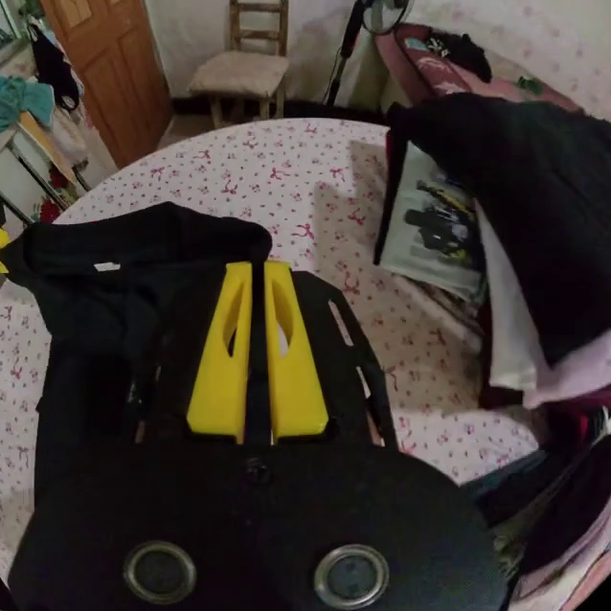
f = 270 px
please estimate depth for point x=316, y=454
Options: 229 mm | 54 mm | 112 mm
54 mm
From this vantage point, how far off is point x=114, y=129?
Options: 886 mm | 2674 mm | 4646 mm | 1539 mm
886 mm
From the camera, how far is point x=369, y=300?
Options: 1640 mm | 755 mm | 347 mm | 3563 mm
347 mm
Depth reading at point x=437, y=225?
Options: 153 mm | 296 mm
296 mm
Range to point x=32, y=124?
Options: 327 mm | 592 mm | 181 mm
327 mm
